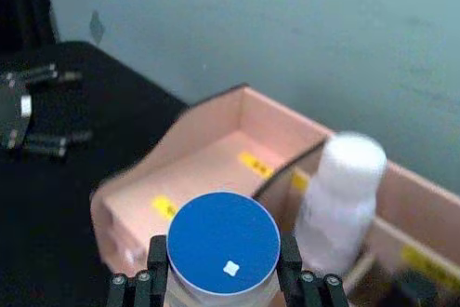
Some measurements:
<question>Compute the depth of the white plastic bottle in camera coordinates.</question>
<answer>0.217 m</answer>
